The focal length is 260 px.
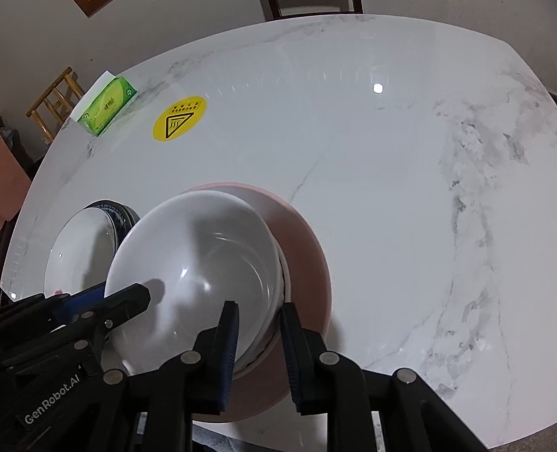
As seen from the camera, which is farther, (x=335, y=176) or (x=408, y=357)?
(x=335, y=176)

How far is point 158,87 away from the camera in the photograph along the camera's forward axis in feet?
1.410

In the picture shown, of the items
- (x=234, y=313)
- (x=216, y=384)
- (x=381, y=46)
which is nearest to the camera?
(x=216, y=384)

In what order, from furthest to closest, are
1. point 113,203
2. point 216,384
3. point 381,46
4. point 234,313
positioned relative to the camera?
point 381,46 → point 113,203 → point 234,313 → point 216,384

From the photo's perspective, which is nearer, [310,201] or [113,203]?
[310,201]

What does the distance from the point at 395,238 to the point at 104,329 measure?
0.223 meters

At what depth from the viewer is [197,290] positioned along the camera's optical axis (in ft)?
0.541

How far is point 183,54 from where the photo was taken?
479 mm

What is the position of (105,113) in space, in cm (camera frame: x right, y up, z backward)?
(-35.7, 24.6, -41.1)

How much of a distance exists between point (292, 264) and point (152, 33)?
135.7cm

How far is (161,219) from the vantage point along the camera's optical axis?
15.0cm

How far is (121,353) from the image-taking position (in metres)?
0.121

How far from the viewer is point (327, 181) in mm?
245

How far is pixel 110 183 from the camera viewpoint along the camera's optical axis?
0.339 metres

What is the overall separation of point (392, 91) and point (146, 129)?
382 mm

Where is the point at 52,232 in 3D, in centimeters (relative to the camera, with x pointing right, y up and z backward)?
(-42.9, -0.5, -34.8)

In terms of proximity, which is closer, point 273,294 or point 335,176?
point 273,294

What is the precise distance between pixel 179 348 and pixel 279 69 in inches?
15.29

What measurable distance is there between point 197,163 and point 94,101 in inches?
13.98

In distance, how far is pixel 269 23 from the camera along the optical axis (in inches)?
17.54

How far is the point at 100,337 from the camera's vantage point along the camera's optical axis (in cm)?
9.4

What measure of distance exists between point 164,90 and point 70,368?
49.7cm

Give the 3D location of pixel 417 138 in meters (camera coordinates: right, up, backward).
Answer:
(0.154, 0.097, -0.240)
